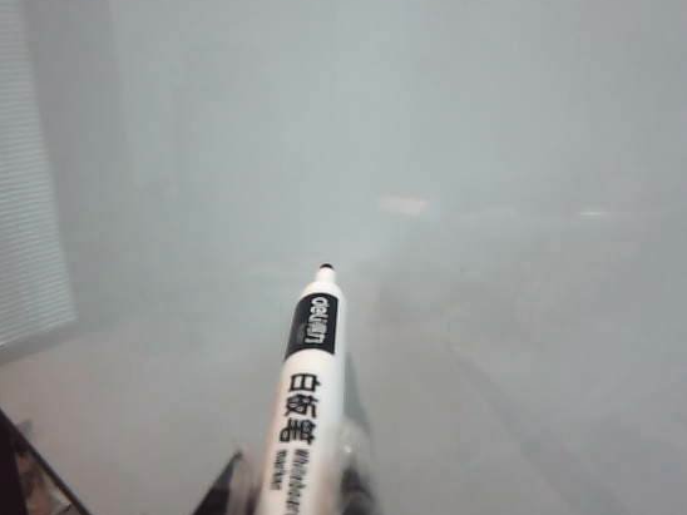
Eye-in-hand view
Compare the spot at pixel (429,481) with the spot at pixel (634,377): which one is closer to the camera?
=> I'd say the spot at pixel (634,377).
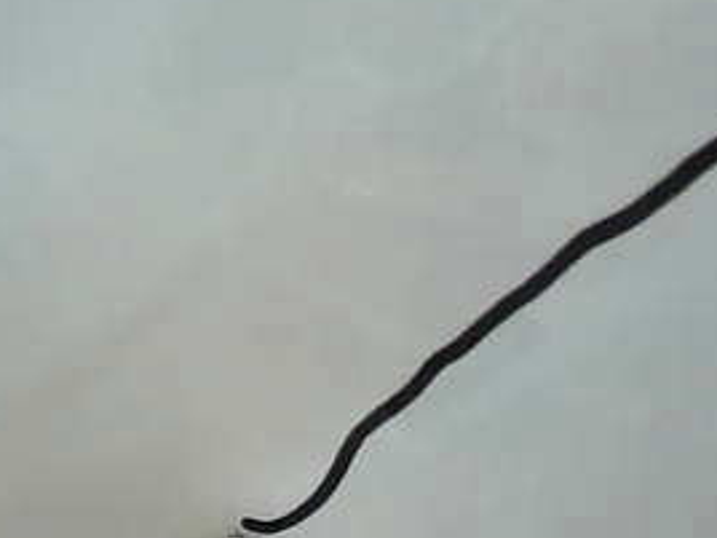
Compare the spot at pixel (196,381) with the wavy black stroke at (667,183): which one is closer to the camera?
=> I'd say the wavy black stroke at (667,183).
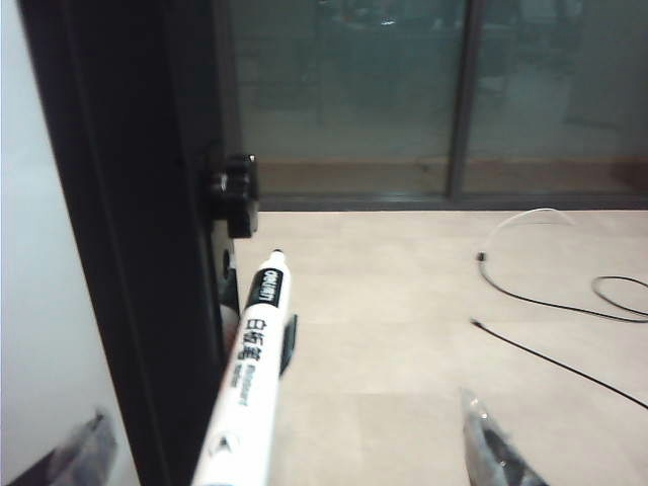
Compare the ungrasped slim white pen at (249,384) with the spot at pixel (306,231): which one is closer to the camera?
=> I'd say the ungrasped slim white pen at (249,384).
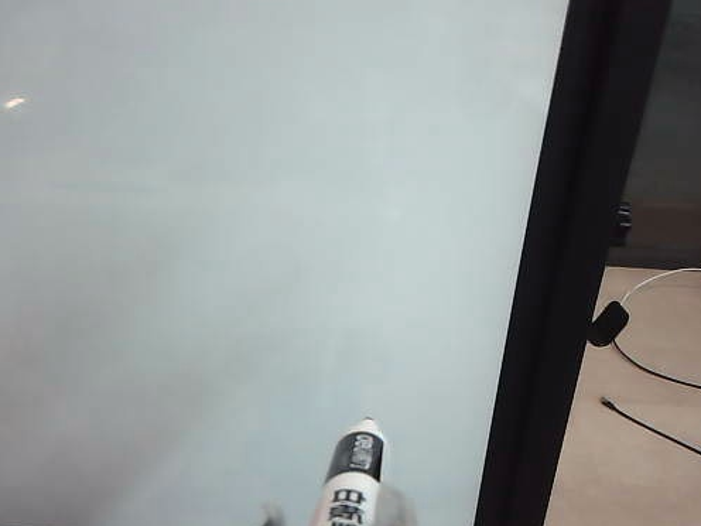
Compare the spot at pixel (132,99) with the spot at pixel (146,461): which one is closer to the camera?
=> I'd say the spot at pixel (132,99).
